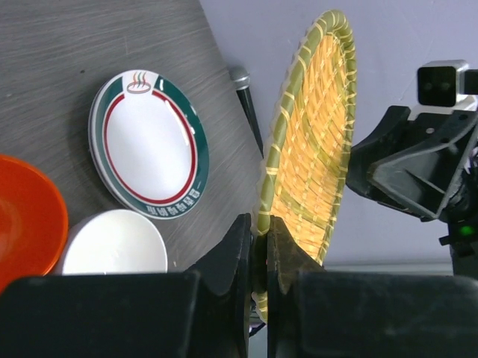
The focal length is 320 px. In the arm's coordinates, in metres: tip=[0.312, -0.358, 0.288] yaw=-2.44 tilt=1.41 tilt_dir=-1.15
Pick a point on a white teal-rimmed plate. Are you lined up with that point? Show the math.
White teal-rimmed plate: at (146, 133)
Going straight down, the gripper lands at: (7, 256)
Error right in the picture ~ 0.128 m
Error up in the picture ~ 0.182 m
Picture right, in the arm's axes = (cos(yaw), sin(yaw)) = (cos(-2.44), sin(-2.44)) = (-0.764, -0.645)
Picture up, in the arm's axes = (-sin(yaw), cos(yaw)) = (0.645, -0.764)
Move = error right * picture right + error up * picture up = 0.128 * (-0.764, -0.645) + 0.182 * (0.645, -0.764) = (0.020, -0.222) m
Target = tip + move = (0.312, -0.358) + (0.020, -0.222) = (0.332, -0.580) m
Length of the move = sqrt(0.020**2 + (-0.222)**2) = 0.223 m
Lined up (within 0.02 m)? 0.223 >= 0.02, so no
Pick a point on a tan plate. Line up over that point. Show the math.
Tan plate: at (307, 148)
Going straight down, the gripper lands at: (7, 256)
Error right in the picture ~ 0.049 m
Error up in the picture ~ 0.056 m
Picture right, in the arm's axes = (cos(yaw), sin(yaw)) = (cos(-2.44), sin(-2.44)) = (-0.764, -0.645)
Picture up, in the arm's axes = (-sin(yaw), cos(yaw)) = (0.645, -0.764)
Move = error right * picture right + error up * picture up = 0.049 * (-0.764, -0.645) + 0.056 * (0.645, -0.764) = (-0.001, -0.074) m
Target = tip + move = (0.312, -0.358) + (-0.001, -0.074) = (0.311, -0.432) m
Length of the move = sqrt((-0.001)**2 + (-0.074)**2) = 0.074 m
Lined up before moving (within 0.02 m)? 0.074 >= 0.02, so no
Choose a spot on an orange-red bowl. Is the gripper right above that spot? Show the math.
Orange-red bowl: at (5, 208)
Going straight down, the gripper lands at: (7, 256)
Error right in the picture ~ -0.012 m
Error up in the picture ~ 0.039 m
Picture right, in the arm's axes = (cos(yaw), sin(yaw)) = (cos(-2.44), sin(-2.44)) = (-0.764, -0.645)
Picture up, in the arm's axes = (-sin(yaw), cos(yaw)) = (0.645, -0.764)
Move = error right * picture right + error up * picture up = -0.012 * (-0.764, -0.645) + 0.039 * (0.645, -0.764) = (0.034, -0.022) m
Target = tip + move = (0.312, -0.358) + (0.034, -0.022) = (0.346, -0.380) m
Length of the move = sqrt(0.034**2 + (-0.022)**2) = 0.040 m
Lined up (within 0.02 m)? 0.040 >= 0.02, so no
